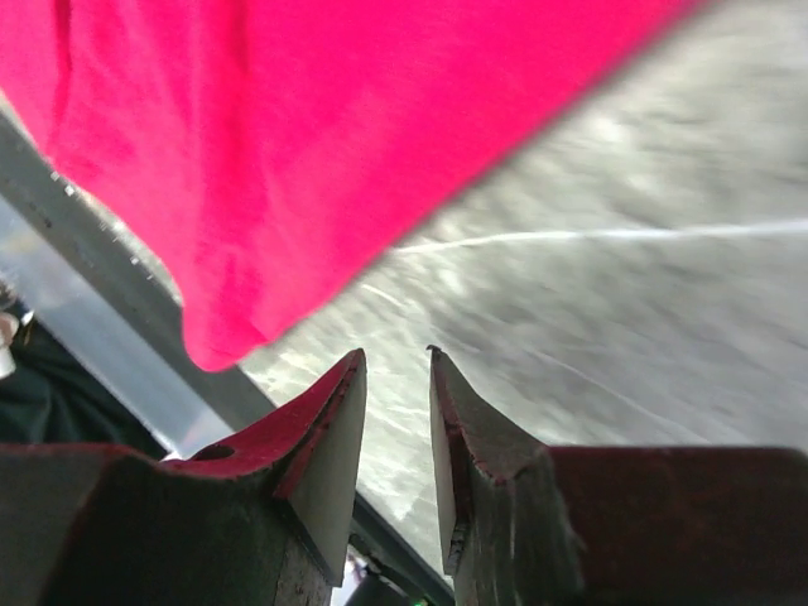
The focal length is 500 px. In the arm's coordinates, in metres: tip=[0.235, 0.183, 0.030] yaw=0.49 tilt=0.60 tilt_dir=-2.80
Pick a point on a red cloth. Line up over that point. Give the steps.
Red cloth: pixel (268, 139)
Where the gripper would land: (430, 323)
Error right in the image: about -0.051 m
Error up in the image: about 0.052 m
Image right, in the arm's axes = (cos(yaw), sin(yaw)) = (cos(0.49), sin(0.49)) = (0.882, 0.471)
Image up, in the arm's axes = (-sin(yaw), cos(yaw)) = (-0.471, 0.882)
Move = error right * image right + error up * image up = -0.051 * (0.882, 0.471) + 0.052 * (-0.471, 0.882) = (-0.069, 0.022) m
Target = tip + move = (0.235, 0.183) + (-0.069, 0.022) = (0.166, 0.205) m
Distance to move = sqrt((-0.069)^2 + 0.022^2) = 0.072 m
Already lined up (within 0.02 m)? 0.072 >= 0.02, so no
